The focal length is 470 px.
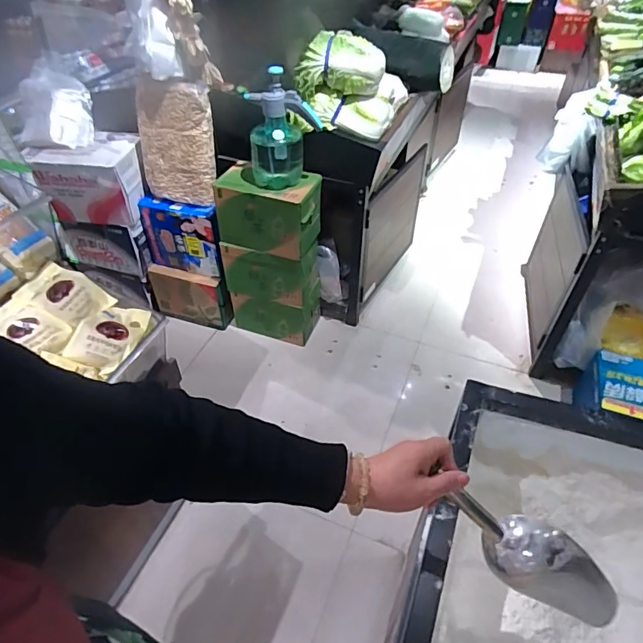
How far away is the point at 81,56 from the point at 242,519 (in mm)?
1761

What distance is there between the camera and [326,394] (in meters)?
1.78

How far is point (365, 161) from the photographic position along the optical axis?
141.5 centimetres

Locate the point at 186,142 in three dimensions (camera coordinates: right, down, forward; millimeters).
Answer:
(-459, -610, 1556)

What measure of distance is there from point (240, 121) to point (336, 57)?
371mm

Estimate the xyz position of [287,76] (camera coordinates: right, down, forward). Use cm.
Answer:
(-10.5, -74.6, 139.7)

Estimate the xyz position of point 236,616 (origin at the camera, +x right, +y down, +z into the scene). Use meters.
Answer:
(-0.216, 0.746, 1.195)

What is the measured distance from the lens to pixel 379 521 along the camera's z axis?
1334 millimetres

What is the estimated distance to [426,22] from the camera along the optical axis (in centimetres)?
195.0

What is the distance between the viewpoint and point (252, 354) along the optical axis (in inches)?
73.74

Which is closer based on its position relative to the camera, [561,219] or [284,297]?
[284,297]

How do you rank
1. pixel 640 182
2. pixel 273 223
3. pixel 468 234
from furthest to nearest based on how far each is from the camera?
pixel 468 234 > pixel 273 223 > pixel 640 182

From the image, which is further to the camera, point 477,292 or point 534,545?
point 477,292

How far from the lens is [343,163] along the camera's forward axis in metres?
1.44

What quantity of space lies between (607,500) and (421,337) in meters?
1.18

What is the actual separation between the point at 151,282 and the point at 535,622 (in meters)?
1.71

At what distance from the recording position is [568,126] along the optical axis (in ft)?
5.54

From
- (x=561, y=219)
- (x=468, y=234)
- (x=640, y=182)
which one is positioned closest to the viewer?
(x=640, y=182)

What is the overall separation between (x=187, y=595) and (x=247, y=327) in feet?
3.20

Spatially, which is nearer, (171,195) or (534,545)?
(534,545)

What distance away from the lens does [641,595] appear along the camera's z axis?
0.65m

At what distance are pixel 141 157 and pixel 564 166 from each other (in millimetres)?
1586

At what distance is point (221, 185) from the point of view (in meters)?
1.49
